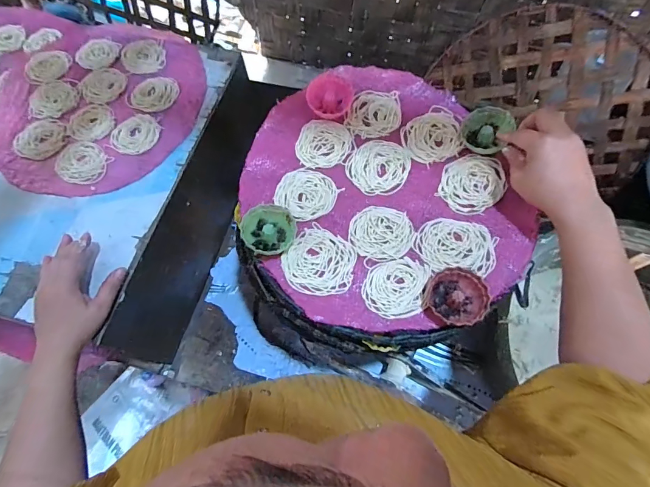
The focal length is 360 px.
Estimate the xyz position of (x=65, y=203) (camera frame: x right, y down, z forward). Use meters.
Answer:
(-0.378, -0.059, 0.529)

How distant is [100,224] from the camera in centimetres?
50.9

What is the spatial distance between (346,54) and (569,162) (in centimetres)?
57.6

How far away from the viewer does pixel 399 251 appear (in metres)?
0.42

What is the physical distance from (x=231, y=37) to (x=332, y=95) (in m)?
0.57

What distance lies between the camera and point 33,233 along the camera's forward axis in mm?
508

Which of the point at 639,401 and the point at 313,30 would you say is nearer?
the point at 639,401

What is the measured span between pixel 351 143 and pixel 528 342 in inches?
17.79

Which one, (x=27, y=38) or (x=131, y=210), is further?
(x=27, y=38)

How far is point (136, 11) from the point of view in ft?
2.56

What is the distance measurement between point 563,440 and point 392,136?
369 millimetres

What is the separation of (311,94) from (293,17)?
38.3cm

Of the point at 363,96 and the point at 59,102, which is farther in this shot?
the point at 59,102

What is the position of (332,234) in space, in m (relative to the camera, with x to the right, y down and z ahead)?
(0.009, -0.010, 0.430)

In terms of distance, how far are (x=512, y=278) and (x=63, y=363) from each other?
1.666 feet

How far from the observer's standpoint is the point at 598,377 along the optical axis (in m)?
0.32

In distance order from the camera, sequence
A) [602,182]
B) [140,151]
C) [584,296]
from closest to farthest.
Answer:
[584,296]
[140,151]
[602,182]

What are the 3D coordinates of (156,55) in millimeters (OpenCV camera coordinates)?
(-299, -334, 646)

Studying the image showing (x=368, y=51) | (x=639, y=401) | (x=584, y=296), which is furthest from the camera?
(x=368, y=51)

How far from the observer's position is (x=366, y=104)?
50.0 cm

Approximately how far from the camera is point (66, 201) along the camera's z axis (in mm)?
532

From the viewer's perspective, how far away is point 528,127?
15.87 inches

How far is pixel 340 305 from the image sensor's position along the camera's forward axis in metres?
0.40
